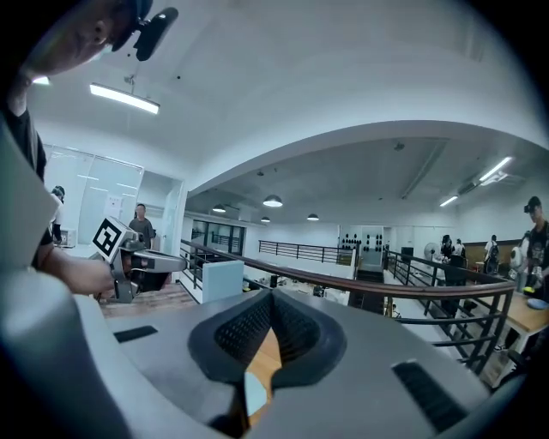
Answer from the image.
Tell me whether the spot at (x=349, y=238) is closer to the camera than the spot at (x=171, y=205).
No

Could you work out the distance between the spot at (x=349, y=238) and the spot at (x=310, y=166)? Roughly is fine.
Around 459 cm

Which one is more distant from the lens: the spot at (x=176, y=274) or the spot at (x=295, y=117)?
The spot at (x=176, y=274)

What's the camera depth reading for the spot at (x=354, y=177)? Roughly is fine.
Around 361 cm

